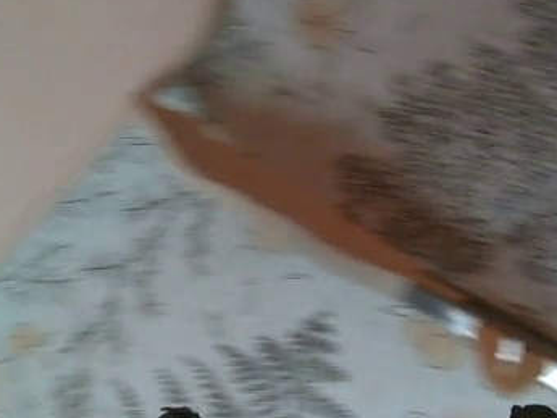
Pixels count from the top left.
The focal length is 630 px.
**Can you tell how far the spot at pixel (78, 168) is from the camera?**
Estimated at 21.7 cm.

**Can you tell how far the spot at pixel (365, 351) is from the camera?**
Estimated at 17.9 cm.

**Can you tell how far the spot at pixel (302, 7) is from the camera?**
Estimated at 18.2 cm.

